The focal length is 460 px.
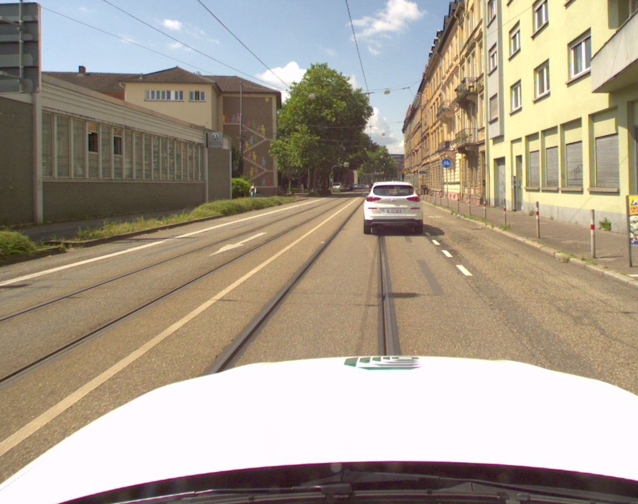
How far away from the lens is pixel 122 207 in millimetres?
25221

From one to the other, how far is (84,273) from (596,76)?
13.0m

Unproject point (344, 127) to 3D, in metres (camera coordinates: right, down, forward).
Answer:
(3.59, -16.52, 60.00)

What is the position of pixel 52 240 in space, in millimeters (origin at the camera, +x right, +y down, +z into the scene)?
(-7472, -438, 14247)

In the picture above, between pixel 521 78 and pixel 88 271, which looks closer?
pixel 88 271

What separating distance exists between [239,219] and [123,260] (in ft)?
36.6

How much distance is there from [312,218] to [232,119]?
1755 inches

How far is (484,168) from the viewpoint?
93.4 feet

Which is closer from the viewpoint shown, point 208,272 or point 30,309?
point 30,309

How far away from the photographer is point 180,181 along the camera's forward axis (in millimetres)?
32046

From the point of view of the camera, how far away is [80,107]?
21.5 meters

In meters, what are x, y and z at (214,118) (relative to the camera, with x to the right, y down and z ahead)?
(-13.10, -17.06, 59.07)

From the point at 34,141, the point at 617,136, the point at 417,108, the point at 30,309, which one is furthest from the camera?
the point at 417,108

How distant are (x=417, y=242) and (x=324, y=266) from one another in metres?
4.05

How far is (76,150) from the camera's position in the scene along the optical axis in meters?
21.5

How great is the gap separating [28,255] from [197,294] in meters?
6.71

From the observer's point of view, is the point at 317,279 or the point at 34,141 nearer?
the point at 317,279

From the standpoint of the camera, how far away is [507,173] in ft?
73.8

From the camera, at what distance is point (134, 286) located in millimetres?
7657

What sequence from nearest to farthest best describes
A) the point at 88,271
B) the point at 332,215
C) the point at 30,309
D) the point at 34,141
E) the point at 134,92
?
the point at 30,309, the point at 88,271, the point at 34,141, the point at 332,215, the point at 134,92

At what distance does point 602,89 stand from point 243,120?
5470 centimetres

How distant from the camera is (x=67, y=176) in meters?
21.0

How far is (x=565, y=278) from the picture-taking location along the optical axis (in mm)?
7107
